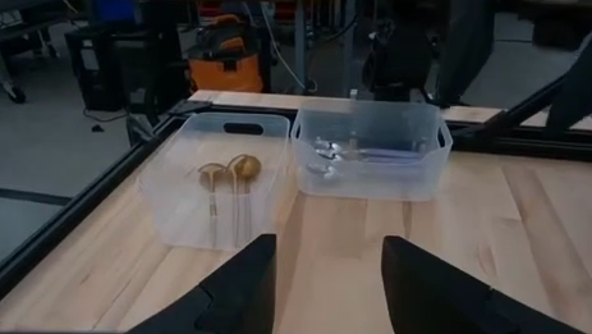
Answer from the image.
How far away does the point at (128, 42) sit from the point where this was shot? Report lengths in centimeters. 272.0
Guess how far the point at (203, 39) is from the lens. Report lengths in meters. 2.691
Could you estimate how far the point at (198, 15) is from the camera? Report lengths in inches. 142.1
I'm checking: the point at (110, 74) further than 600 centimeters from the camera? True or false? False
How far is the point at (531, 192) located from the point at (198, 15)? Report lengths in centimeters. 353.3
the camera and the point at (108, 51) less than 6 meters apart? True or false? True
